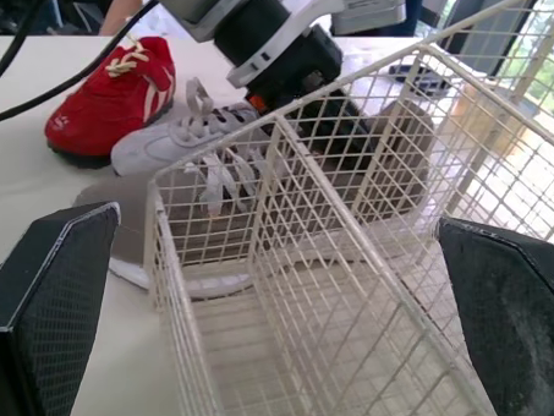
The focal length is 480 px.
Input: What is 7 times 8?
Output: 56
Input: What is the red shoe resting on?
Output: The red shoe is on the light-coloured table.
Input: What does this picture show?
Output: A robot gripper's camera looks over a white wire basket on a light table, with several shoes and another robot arm behind it.
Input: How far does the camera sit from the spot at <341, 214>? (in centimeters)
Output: 20.6 centimetres
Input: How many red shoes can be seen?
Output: One
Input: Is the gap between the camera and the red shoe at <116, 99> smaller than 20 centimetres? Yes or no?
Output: No
